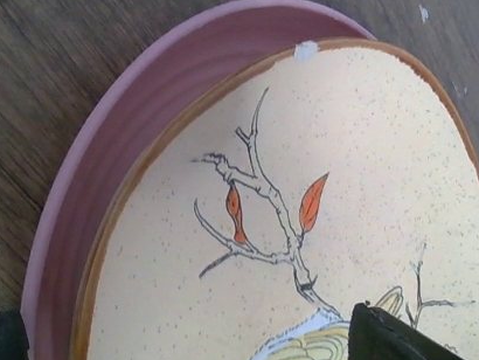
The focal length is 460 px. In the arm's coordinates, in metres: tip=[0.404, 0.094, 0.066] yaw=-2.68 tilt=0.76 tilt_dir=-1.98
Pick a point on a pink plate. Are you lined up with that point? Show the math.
Pink plate: pixel (98, 154)
Spot straight below the gripper: (143, 316)
Offset right in the image ≈ -0.001 m
Offset up in the image ≈ 0.040 m
Image right, in the arm's axes = (cos(yaw), sin(yaw)) = (cos(-2.68), sin(-2.68)) = (-0.895, -0.445)
Image up, in the arm's axes = (-sin(yaw), cos(yaw)) = (0.445, -0.895)
Move = offset right × image right + offset up × image up = -0.001 × (-0.895, -0.445) + 0.040 × (0.445, -0.895) = (0.019, -0.035) m
Goal = tip + move = (0.404, 0.094) + (0.019, -0.035) = (0.423, 0.059) m
Distance to move = √(0.019² + (-0.035)²) = 0.040 m
Lined up (within 0.02 m)? 0.040 ≥ 0.02, so no
